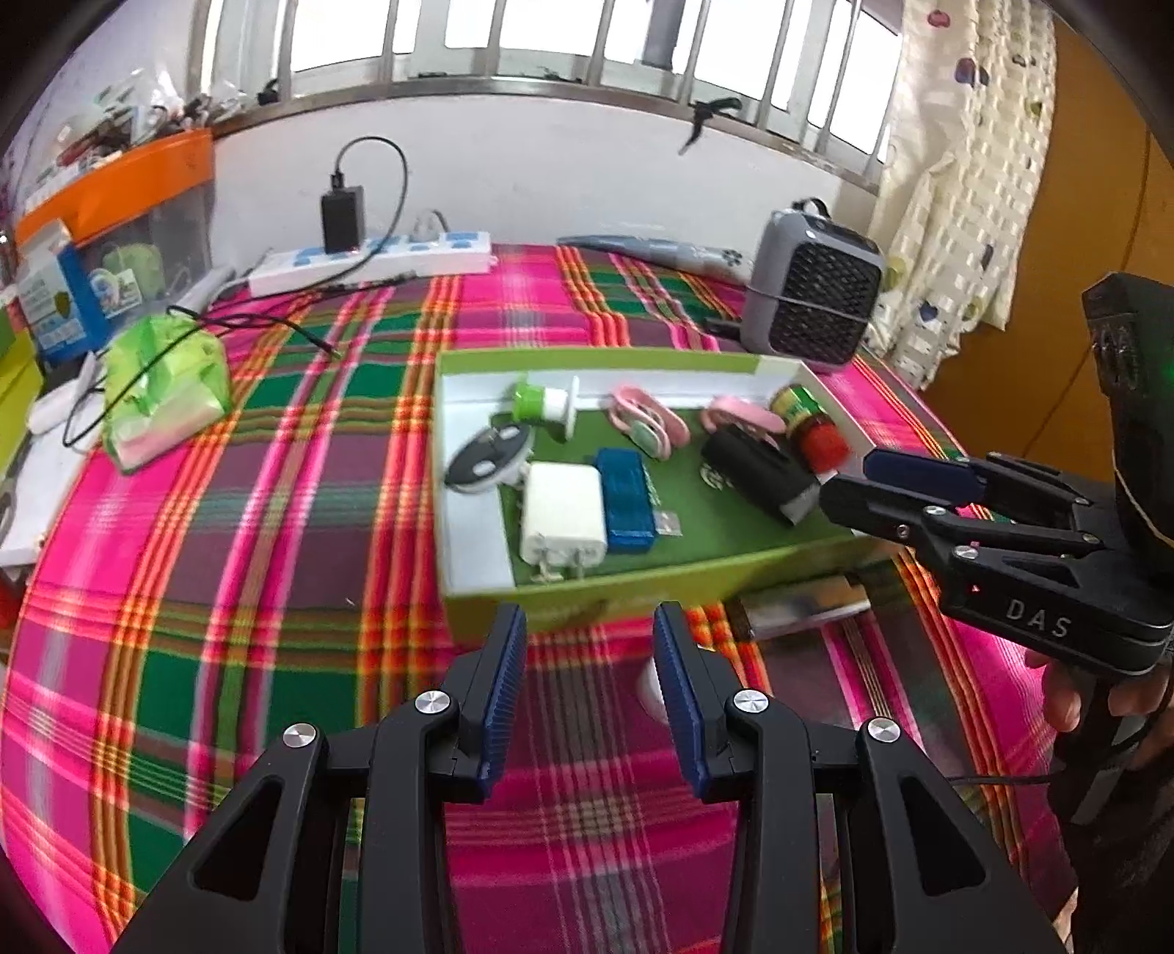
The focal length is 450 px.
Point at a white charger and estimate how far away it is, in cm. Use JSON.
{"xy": [564, 531], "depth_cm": 17.2}
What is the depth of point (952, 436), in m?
0.340
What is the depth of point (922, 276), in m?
0.509
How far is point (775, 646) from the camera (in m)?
0.174
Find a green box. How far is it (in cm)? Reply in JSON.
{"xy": [478, 564], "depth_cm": 17.8}
